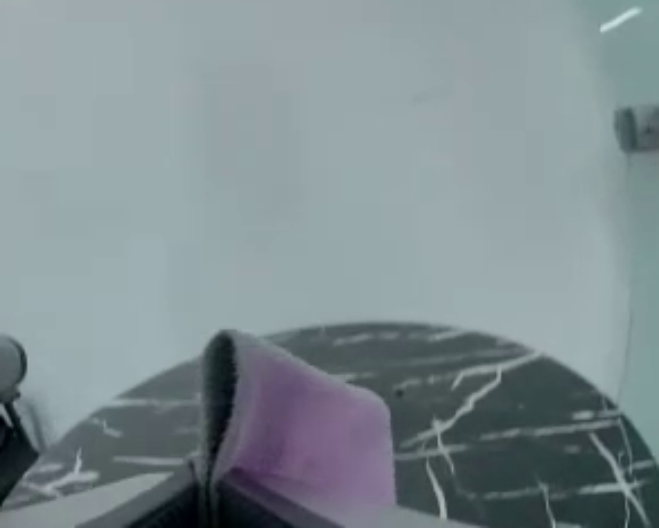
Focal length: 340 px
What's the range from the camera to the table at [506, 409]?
It's about 39.5 cm away.
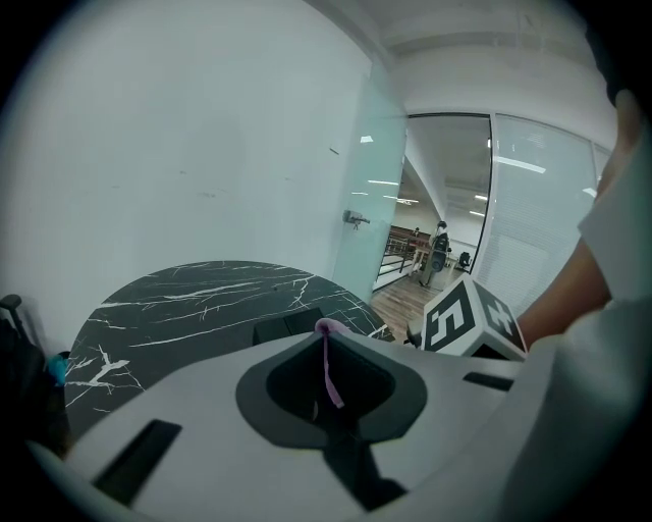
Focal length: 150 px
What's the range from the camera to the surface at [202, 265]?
It's about 52.3 cm away.
